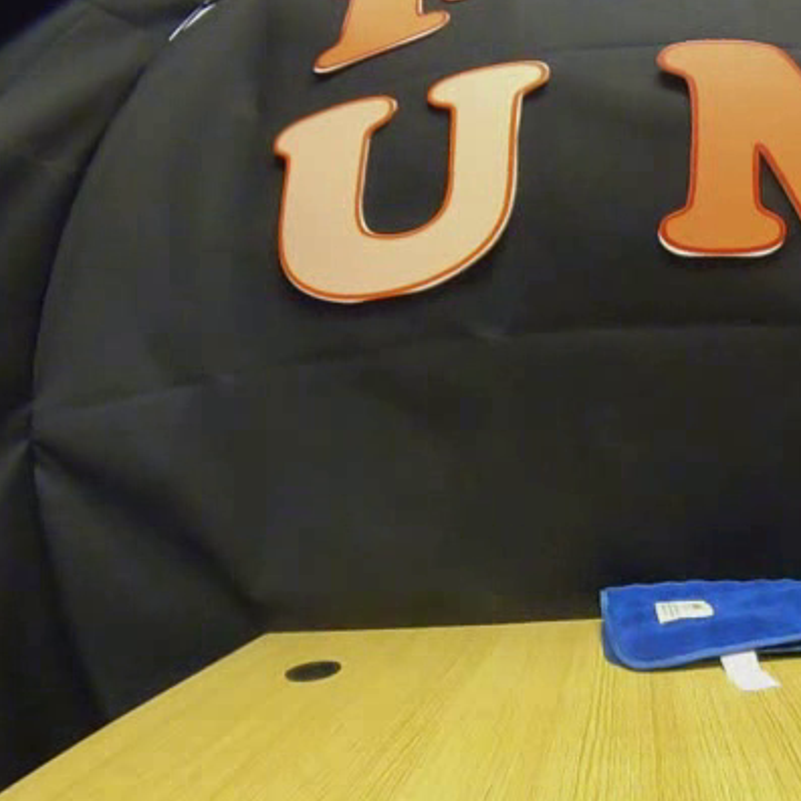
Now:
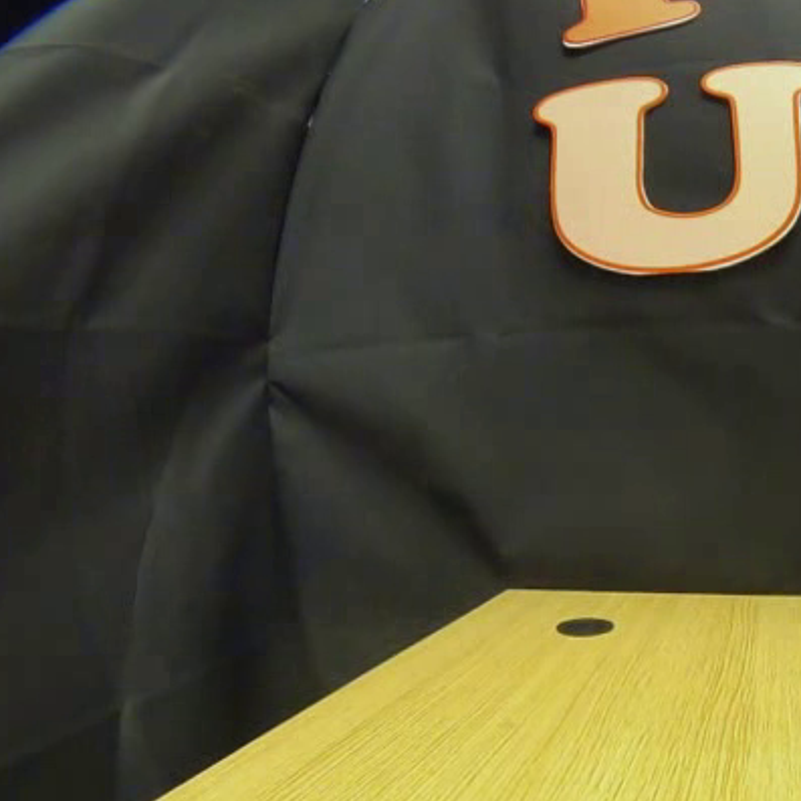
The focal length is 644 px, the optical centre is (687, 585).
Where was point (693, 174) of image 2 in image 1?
[409, 191]
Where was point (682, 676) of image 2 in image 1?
[372, 721]
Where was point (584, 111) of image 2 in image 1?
[316, 138]
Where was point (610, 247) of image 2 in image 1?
[327, 275]
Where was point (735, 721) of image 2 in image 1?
[395, 770]
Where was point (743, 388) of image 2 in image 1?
[453, 410]
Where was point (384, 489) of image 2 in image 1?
[142, 539]
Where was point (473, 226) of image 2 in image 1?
[209, 268]
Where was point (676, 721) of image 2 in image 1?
[339, 771]
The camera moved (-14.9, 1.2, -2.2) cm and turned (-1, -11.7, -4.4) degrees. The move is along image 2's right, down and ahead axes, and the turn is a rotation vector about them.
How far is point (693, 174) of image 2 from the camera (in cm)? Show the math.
Match in image 1: (409, 191)
Lens distortion: too large to triangulate
Depth ≈ 55.7 cm
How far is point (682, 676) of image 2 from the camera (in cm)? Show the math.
Match in image 1: (372, 721)
Lens distortion: too large to triangulate
Depth ≈ 50.4 cm
